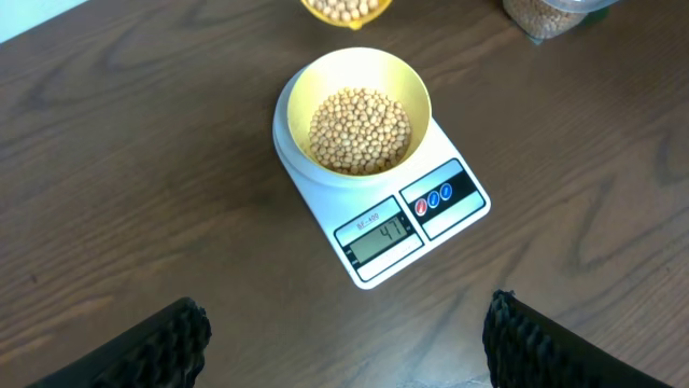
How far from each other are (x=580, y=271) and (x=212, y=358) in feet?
1.152

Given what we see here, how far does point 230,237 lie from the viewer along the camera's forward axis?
13.52 inches

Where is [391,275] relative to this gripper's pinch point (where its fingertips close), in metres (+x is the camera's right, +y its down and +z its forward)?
(0.043, 0.042, 0.234)

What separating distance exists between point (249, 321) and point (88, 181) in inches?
8.92

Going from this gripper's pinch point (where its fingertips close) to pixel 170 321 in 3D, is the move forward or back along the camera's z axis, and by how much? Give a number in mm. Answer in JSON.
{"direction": "back", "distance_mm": 17}

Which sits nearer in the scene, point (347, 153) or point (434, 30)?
point (347, 153)

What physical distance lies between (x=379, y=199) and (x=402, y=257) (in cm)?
5.6

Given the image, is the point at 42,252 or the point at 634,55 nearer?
the point at 42,252

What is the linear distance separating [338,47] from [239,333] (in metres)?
0.321

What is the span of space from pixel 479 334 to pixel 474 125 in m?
0.209

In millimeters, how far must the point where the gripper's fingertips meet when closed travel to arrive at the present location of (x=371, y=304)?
239

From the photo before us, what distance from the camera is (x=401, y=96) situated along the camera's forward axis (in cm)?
32.1

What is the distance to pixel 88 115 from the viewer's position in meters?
0.386

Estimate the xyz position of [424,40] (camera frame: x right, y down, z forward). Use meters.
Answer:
(0.090, -0.180, 0.406)

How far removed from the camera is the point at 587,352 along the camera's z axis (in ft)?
0.211

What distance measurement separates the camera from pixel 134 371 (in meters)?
0.064

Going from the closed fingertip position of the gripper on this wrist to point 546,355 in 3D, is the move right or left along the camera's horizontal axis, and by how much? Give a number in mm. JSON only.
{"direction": "right", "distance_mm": 42}

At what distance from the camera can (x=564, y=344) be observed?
68 mm

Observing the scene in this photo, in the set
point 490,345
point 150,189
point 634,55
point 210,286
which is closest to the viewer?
point 490,345

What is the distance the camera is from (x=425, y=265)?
1.091 ft

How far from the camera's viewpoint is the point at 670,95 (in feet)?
1.246

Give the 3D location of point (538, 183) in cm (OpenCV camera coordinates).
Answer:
(19.5, -1.1, 35.4)

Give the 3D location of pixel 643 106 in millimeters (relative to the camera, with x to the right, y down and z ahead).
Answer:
(322, -97, 377)

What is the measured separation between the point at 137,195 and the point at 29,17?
0.272 meters

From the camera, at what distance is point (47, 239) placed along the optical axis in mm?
346

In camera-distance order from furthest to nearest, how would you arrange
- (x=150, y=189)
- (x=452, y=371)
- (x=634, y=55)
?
(x=634, y=55)
(x=150, y=189)
(x=452, y=371)
